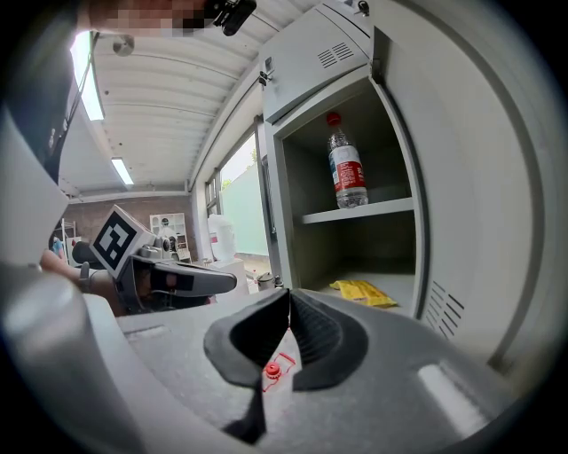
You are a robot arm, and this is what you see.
> Tell me the distance between the camera and point [247, 228].
A) 6.5 feet B) 9.8 feet
A
> ok so point [210, 143] and point [219, 179], which one is further away from the camera in this shot
A) point [210, 143] B) point [219, 179]
B
> Which of these two is further from the camera: point [362, 117], point [264, 177]?
A) point [362, 117] B) point [264, 177]
B
